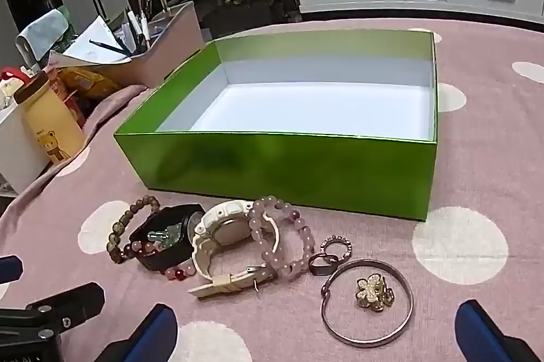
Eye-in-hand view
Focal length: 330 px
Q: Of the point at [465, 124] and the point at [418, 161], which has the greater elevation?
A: the point at [418, 161]
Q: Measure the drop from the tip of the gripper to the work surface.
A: 0.079m
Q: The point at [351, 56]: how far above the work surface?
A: 0.038m
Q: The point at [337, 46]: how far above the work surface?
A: 0.051m
